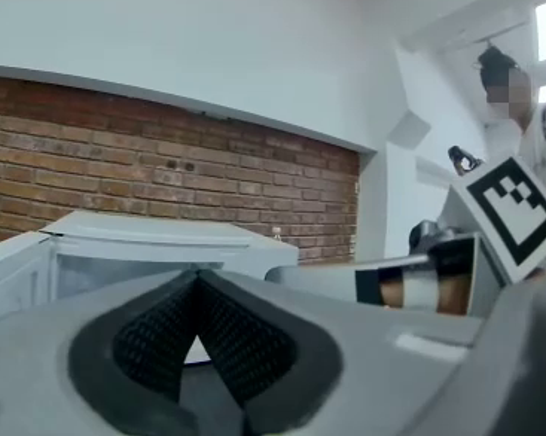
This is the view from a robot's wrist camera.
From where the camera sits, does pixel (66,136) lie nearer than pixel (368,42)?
yep
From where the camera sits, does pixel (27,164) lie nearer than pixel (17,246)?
nope
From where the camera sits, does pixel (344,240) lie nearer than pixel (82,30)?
nope
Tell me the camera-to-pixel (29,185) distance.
47.5 cm
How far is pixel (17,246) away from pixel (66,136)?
66.5 cm
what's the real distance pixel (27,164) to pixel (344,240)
160.3 cm
